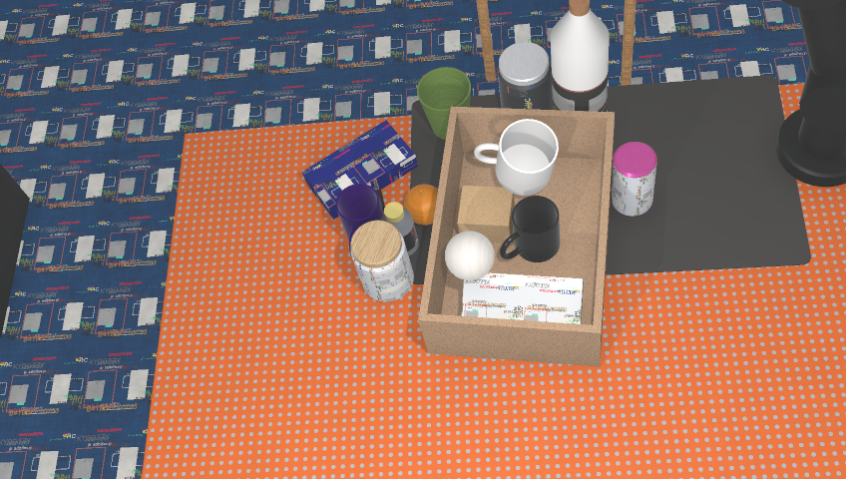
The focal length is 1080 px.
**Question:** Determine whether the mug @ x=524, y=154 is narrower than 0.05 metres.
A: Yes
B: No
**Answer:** B

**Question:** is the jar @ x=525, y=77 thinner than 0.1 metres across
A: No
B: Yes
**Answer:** B

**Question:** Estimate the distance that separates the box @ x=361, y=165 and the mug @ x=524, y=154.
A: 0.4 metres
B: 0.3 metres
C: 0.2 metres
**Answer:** B

